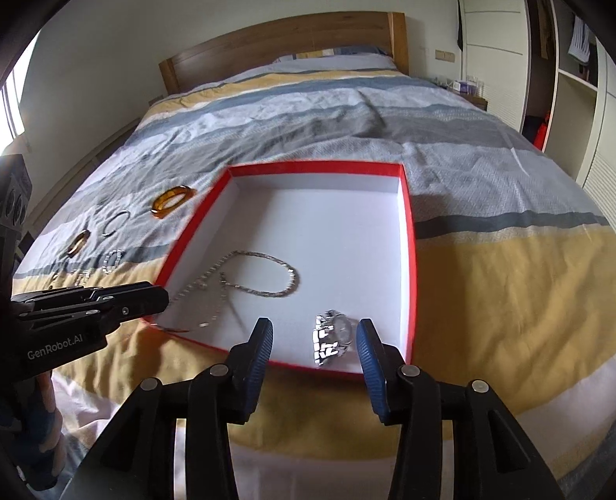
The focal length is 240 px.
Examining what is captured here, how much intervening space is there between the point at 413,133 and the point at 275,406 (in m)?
0.43

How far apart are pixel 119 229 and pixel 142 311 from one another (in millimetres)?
302

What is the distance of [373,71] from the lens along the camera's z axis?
1028mm

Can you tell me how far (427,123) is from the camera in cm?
39.2

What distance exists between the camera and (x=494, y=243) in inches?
7.16

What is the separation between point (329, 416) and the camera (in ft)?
0.41

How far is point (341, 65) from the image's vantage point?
111.0 centimetres

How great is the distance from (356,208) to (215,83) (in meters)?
1.53

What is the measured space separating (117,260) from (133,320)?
0.13 meters

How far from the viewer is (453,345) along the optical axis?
13.8 centimetres

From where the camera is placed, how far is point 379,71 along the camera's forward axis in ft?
3.38

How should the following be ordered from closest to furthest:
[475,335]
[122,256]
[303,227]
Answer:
[475,335] < [303,227] < [122,256]

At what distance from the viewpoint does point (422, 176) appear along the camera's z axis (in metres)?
0.26

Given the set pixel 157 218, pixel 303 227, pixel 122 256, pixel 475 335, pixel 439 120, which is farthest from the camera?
pixel 439 120

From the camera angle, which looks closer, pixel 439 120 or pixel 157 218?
pixel 157 218

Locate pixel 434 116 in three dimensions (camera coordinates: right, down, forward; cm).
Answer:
(27.7, -30.1, 42.3)

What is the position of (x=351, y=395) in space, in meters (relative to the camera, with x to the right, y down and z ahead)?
(0.027, 0.093, 0.133)

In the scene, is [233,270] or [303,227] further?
[303,227]

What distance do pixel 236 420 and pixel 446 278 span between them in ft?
0.59

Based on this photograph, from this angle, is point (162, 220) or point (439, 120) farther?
point (439, 120)

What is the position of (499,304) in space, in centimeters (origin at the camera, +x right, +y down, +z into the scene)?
(15.4, 4.2, 14.6)

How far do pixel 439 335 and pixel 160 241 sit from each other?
0.32 meters

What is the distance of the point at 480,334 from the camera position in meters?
0.14
